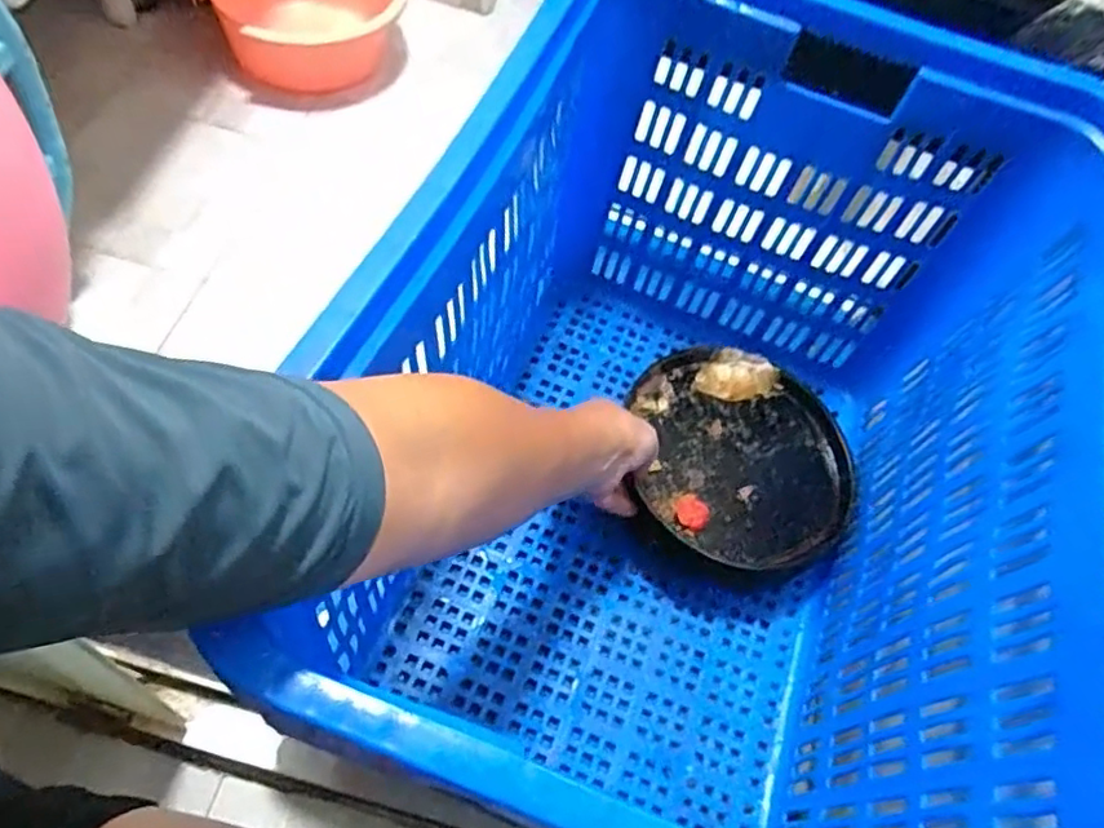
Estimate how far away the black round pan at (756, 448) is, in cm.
70.5
